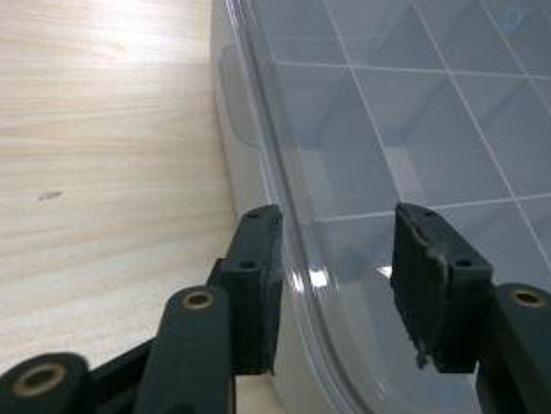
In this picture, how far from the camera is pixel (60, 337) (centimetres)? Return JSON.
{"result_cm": 15.9}
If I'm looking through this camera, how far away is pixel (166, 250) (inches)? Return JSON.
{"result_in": 7.3}
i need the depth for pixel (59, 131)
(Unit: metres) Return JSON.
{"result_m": 0.200}
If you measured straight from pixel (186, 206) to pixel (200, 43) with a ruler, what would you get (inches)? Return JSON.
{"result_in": 4.6}
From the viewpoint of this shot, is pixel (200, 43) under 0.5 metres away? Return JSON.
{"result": true}
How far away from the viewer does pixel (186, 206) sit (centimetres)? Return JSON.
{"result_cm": 19.7}
